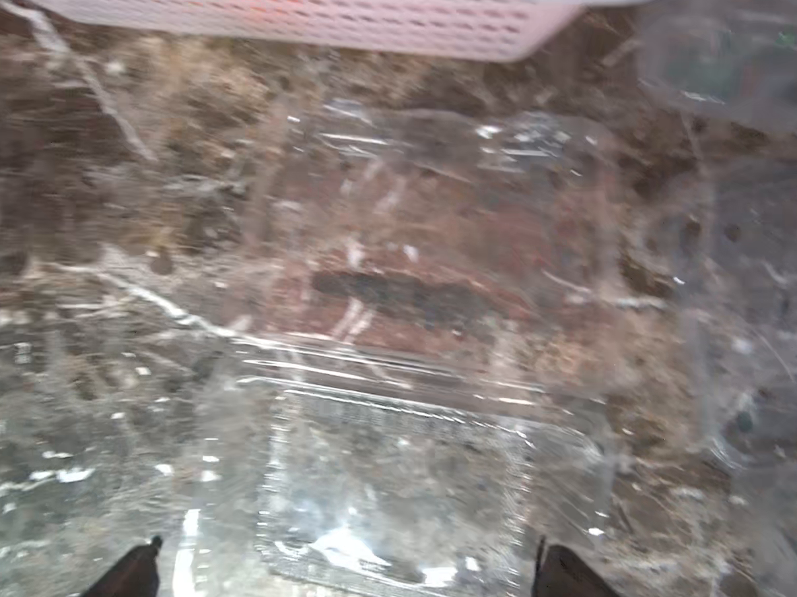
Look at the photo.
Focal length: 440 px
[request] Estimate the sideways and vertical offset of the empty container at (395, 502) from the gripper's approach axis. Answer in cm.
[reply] 2.6cm right; 10.5cm down
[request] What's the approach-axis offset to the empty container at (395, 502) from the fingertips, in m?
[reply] 0.110m
